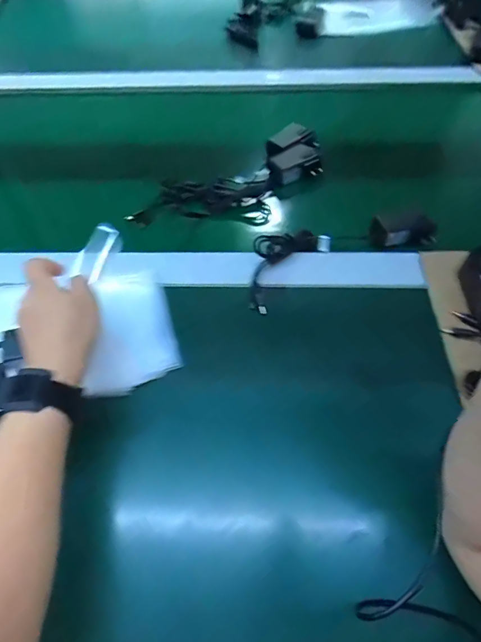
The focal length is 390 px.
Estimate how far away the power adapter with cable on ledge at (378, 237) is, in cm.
47.7
